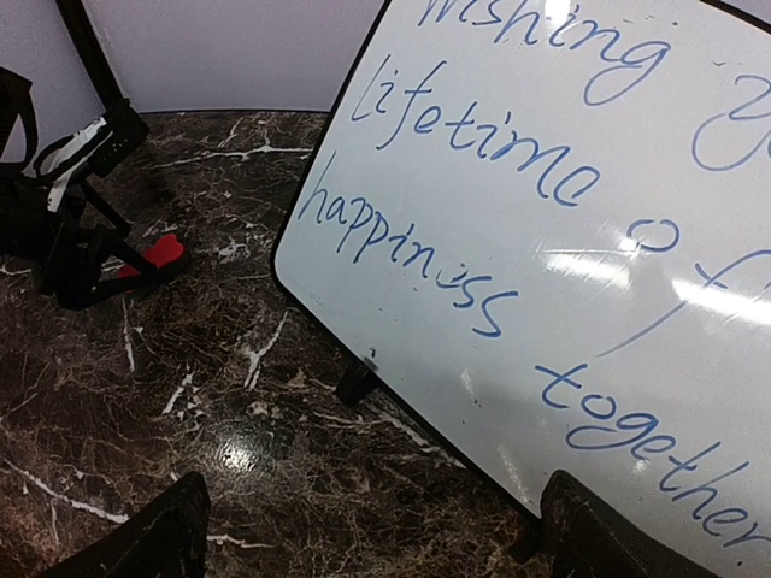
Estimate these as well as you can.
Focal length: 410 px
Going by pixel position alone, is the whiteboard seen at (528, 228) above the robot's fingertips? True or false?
True.
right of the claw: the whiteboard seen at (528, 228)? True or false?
True.
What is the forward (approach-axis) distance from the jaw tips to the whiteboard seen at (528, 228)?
13.4 centimetres.
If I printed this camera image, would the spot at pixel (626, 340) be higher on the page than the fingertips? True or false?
True.
